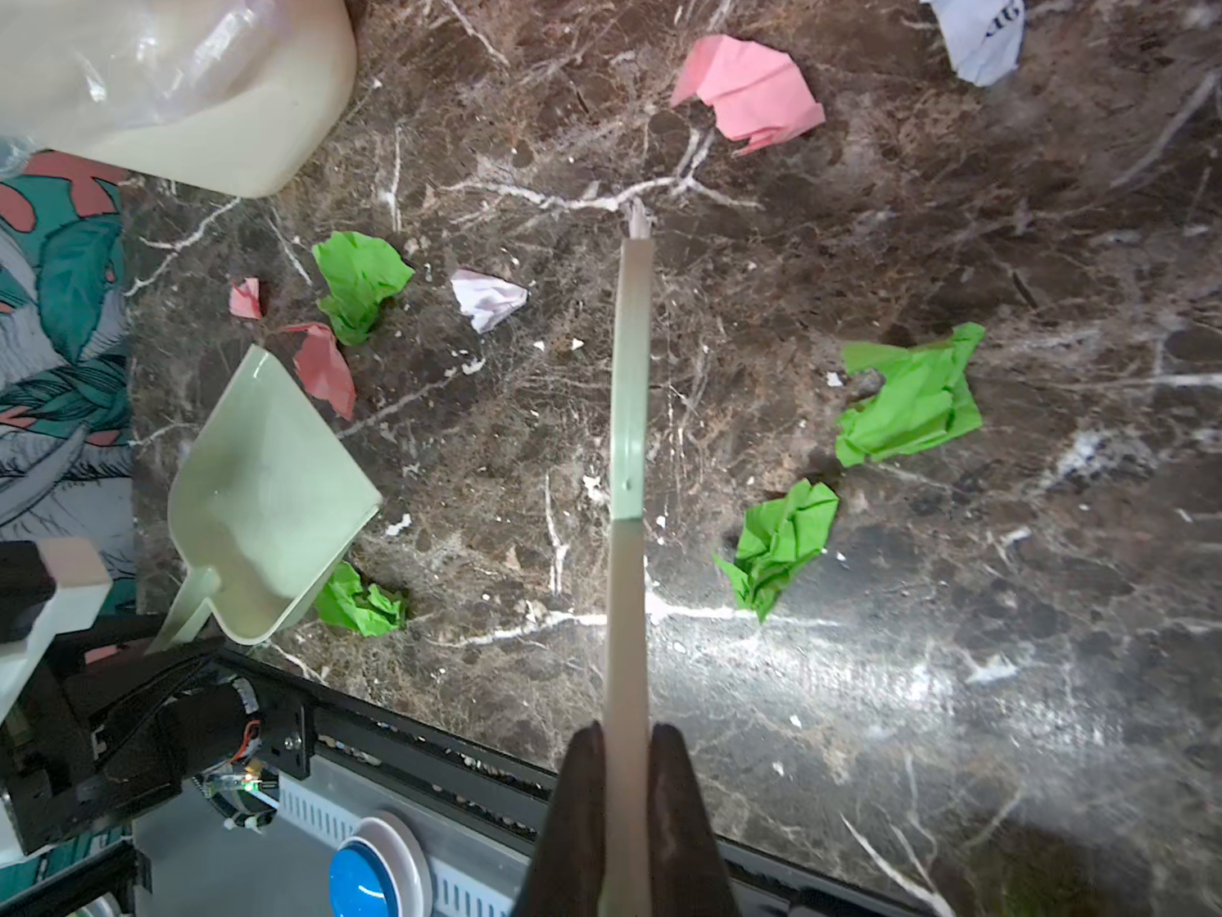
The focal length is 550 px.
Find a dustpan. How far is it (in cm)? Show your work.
Position in the image: (273, 498)
Edges: (186, 641), (320, 418)
Size in pixels = √((320 − 186)² + (641 − 418)²) = 260 px
Physical size ≈ 15.4 cm
Distance = focal length × physical size / size in pixels = 550 × 15.4 / 260 = 32.6 cm
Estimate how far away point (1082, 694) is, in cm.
22.0
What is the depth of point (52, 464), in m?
0.640
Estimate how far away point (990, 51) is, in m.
0.220
